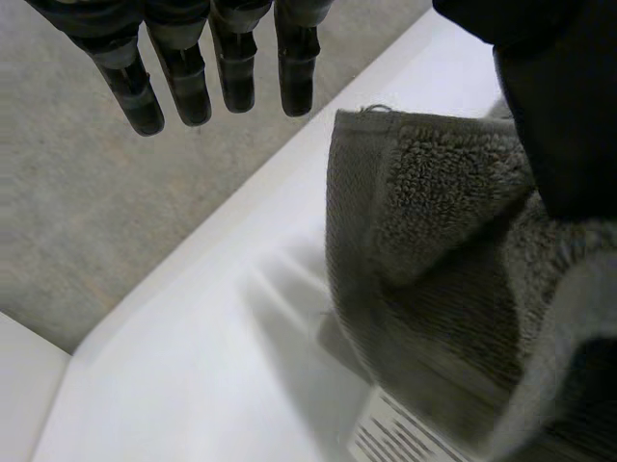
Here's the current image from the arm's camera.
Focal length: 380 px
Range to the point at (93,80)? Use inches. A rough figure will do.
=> 19
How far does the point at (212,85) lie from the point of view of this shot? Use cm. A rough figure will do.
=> 54
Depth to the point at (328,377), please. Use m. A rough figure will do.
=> 0.18
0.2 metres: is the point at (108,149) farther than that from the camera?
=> Yes.
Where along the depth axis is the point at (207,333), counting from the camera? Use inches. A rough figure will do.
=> 12
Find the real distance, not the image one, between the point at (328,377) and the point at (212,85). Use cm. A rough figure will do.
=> 49
